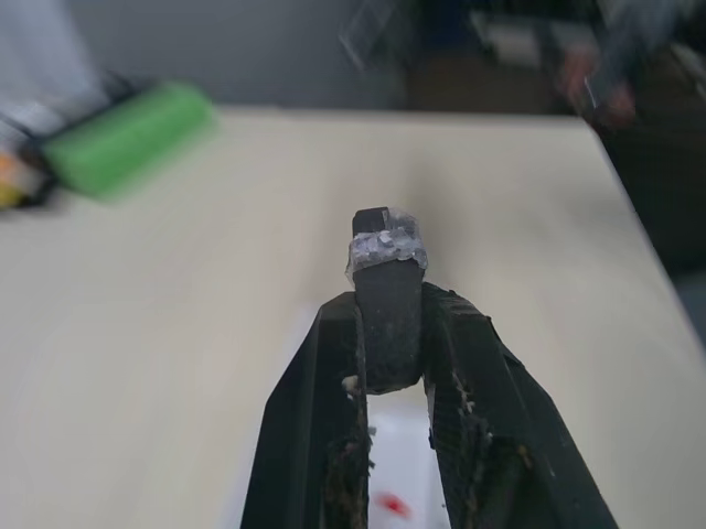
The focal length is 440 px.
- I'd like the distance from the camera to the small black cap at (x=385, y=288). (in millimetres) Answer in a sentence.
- In camera coordinates, the small black cap at (x=385, y=288) has a depth of 86 mm.
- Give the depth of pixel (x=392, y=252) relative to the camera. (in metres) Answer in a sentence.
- The depth of pixel (x=392, y=252) is 0.084 m.
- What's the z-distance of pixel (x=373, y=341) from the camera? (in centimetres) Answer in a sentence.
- Pixel (x=373, y=341) has a depth from the camera of 8.8 cm.
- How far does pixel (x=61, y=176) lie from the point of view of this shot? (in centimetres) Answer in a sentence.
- Pixel (x=61, y=176) is at a depth of 49.1 cm.
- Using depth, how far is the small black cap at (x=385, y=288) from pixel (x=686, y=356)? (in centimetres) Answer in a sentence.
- Going straight from the small black cap at (x=385, y=288) to pixel (x=686, y=356) covers 30.6 cm.
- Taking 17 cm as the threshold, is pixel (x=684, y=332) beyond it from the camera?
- Yes.
